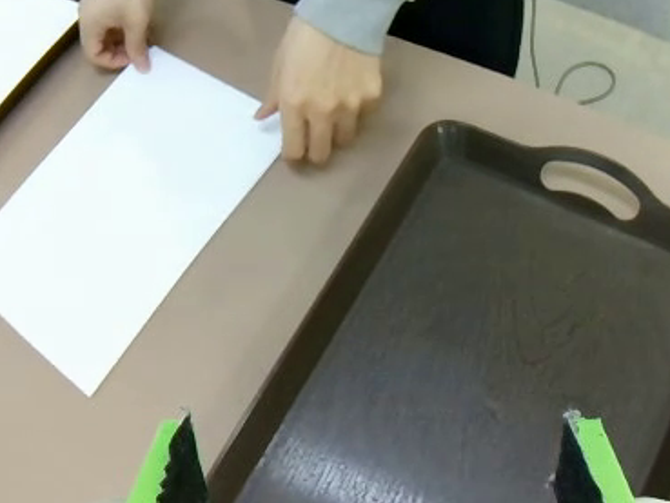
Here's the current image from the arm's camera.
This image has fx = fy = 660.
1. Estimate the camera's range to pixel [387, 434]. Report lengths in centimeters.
45.1cm
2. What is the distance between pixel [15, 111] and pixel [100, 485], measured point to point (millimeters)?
416mm
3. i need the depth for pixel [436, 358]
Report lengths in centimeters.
46.9cm
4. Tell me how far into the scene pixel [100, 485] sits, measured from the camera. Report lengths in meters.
0.468m
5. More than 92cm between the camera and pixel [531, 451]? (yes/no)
no
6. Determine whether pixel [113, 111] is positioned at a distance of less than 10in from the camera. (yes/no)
no
